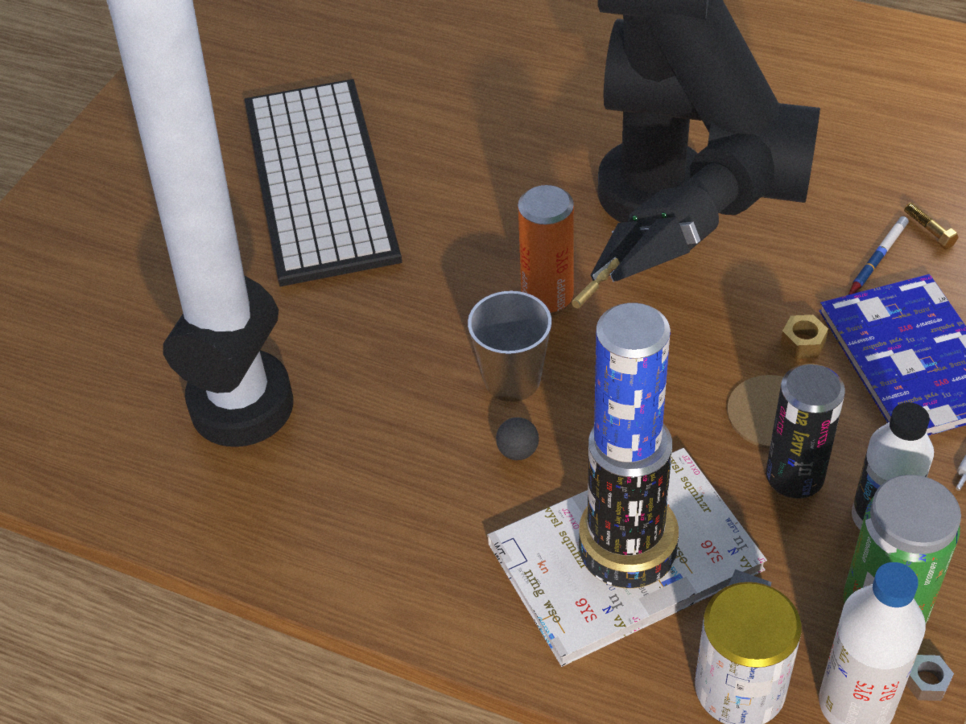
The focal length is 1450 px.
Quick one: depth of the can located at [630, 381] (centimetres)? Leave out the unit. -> 105
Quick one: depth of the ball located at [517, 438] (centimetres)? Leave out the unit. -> 132
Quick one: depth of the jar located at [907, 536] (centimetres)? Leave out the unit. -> 111
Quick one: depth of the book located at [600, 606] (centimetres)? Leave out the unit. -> 123
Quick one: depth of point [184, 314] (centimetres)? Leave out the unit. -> 128
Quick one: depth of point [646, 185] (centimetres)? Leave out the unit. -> 152
